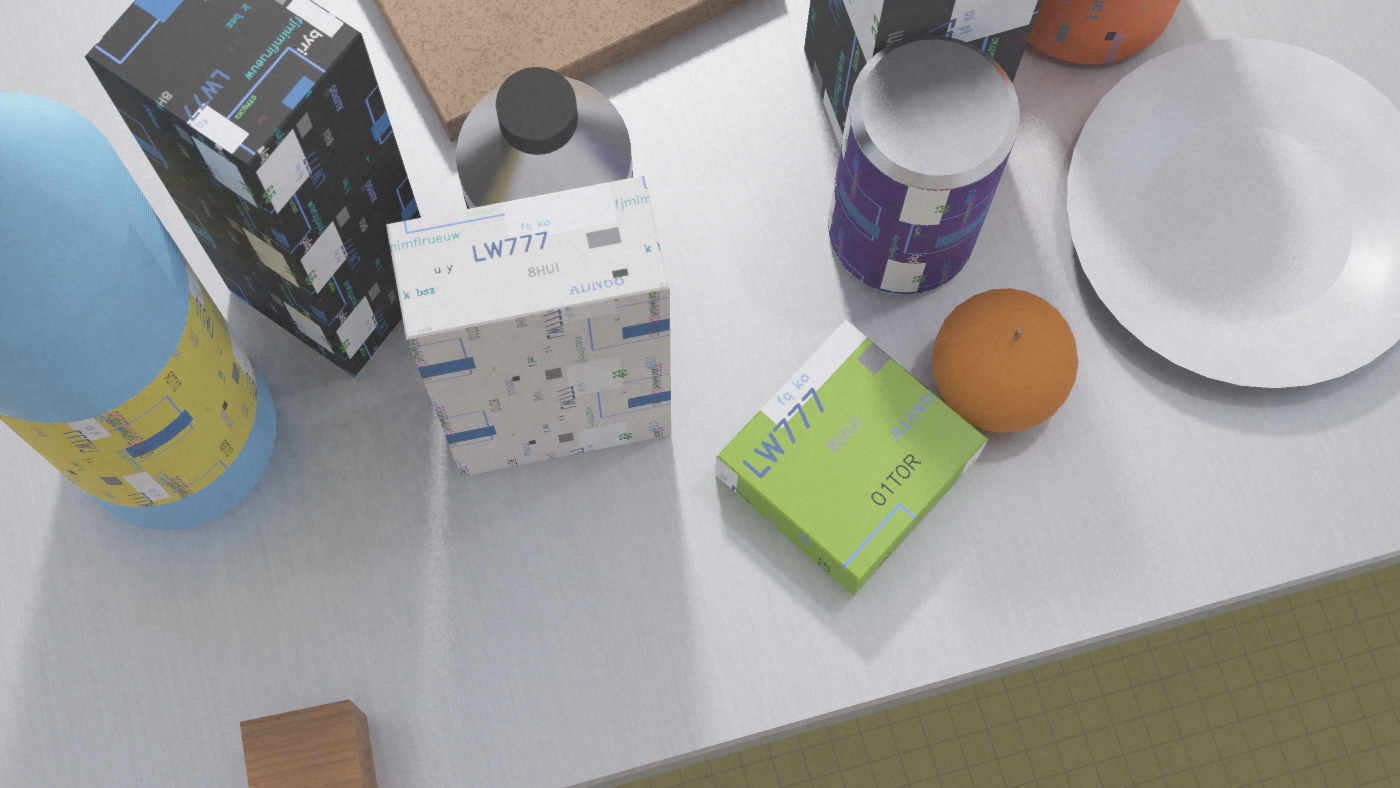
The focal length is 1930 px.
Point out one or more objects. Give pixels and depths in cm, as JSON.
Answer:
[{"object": "box", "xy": [271, 156], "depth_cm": 63.9}]

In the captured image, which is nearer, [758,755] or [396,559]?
[396,559]

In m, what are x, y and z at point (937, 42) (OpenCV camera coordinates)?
(0.093, -0.137, 0.753)

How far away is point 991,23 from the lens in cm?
77.1

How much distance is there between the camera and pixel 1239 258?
33.64 inches

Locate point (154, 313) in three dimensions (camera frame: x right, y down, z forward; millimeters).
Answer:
(-183, -27, 647)

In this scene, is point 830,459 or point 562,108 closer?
point 562,108

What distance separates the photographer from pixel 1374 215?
33.74 inches

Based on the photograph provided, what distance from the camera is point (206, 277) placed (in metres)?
0.85

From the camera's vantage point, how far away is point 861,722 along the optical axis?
1648 millimetres

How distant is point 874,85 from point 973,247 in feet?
0.40

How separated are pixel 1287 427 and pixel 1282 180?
11.5 cm

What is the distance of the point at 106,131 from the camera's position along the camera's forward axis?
2.859 ft

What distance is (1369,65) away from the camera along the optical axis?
889mm

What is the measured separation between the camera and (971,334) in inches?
31.16

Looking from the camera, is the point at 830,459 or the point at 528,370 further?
the point at 830,459

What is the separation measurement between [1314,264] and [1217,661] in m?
0.88

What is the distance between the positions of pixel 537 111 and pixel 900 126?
0.458 feet
